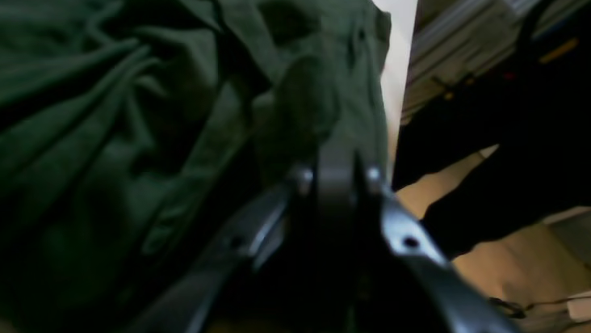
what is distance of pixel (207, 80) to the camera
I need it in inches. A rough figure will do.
Depth: 9 in.
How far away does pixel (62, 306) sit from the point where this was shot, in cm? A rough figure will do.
Looks like 16 cm.
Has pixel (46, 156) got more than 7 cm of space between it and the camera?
Yes.
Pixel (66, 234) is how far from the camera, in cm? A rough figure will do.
Maybe 17 cm.
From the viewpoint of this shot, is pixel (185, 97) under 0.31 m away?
Yes.
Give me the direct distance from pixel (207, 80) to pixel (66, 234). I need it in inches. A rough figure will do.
Somewhere around 4 in.
